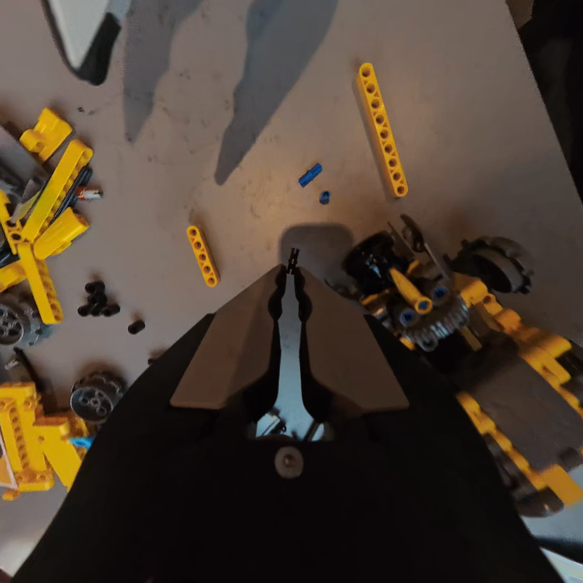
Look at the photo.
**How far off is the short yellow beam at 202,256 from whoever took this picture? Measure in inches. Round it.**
6 in

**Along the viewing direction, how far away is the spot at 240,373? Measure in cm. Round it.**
7 cm

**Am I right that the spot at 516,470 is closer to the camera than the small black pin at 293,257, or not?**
yep

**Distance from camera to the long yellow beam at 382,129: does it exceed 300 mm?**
nope

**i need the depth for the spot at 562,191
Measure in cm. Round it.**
15 cm

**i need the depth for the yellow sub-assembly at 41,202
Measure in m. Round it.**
0.15 m

